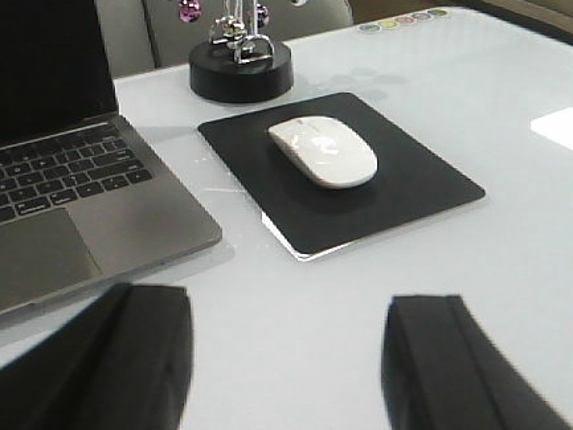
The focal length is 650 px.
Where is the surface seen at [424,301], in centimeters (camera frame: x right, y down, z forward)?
(2.3, 1.4, 10.9)

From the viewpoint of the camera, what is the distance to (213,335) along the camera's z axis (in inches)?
14.91

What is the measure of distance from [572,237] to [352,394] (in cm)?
21.3

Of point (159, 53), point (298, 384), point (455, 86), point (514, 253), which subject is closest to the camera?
point (298, 384)

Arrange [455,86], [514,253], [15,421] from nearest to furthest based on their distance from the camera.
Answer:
[15,421] < [514,253] < [455,86]

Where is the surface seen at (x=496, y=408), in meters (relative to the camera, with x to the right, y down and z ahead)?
(0.027, 0.025, 0.084)

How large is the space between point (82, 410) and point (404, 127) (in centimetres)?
53.2

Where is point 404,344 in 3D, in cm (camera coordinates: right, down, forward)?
(1.8, 2.0, 10.1)

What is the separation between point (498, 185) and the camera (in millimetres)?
508

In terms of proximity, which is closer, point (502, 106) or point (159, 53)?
point (502, 106)

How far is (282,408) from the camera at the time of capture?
338mm

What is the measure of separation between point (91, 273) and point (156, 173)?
0.388 feet

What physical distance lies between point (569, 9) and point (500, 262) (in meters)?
0.906

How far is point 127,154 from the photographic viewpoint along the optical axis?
1.729ft

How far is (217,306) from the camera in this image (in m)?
0.399

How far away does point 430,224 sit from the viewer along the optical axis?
1.529 feet

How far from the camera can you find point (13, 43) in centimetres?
51.7

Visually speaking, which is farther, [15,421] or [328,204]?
[328,204]

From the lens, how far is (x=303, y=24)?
84.5 cm

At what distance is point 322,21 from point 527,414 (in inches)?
31.66

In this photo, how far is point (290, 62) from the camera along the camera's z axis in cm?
65.0

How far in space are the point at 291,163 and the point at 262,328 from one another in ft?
0.604

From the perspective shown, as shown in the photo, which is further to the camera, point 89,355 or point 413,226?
point 413,226
